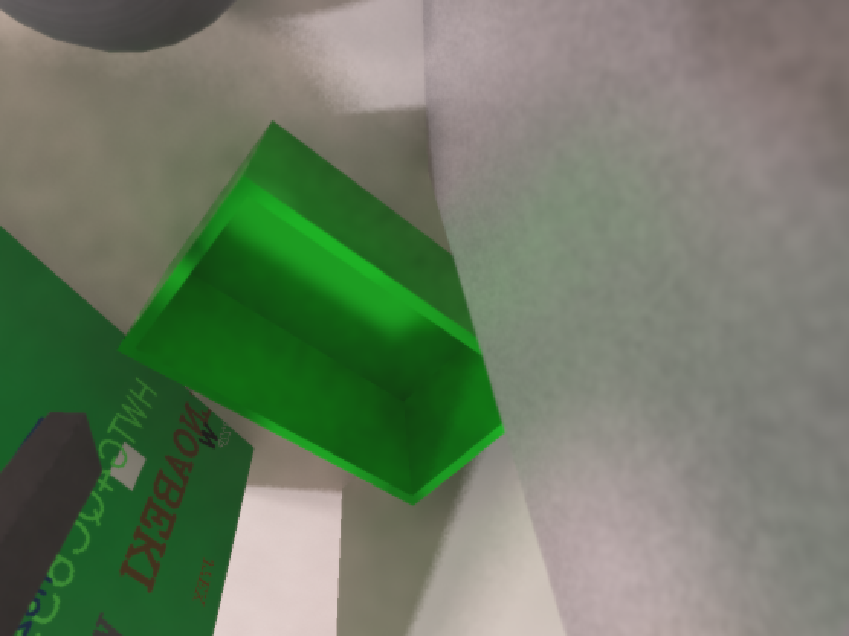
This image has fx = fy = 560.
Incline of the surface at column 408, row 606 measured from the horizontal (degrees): 90 degrees
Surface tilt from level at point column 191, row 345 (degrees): 90 degrees
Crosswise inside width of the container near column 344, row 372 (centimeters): 4.8 cm
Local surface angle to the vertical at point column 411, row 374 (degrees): 90 degrees
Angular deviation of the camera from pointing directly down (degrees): 35 degrees
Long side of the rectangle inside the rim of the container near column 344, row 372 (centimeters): 8.4 cm
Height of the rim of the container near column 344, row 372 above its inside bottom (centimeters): 3.8 cm
